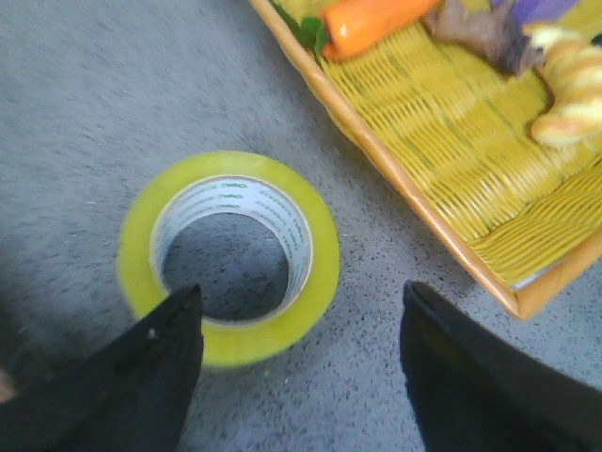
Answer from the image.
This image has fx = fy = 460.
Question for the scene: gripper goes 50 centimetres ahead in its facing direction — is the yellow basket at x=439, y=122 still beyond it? no
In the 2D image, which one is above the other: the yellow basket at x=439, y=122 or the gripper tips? the yellow basket at x=439, y=122
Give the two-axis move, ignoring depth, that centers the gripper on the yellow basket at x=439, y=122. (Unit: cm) right 10.4 centimetres, then up 1.1 centimetres
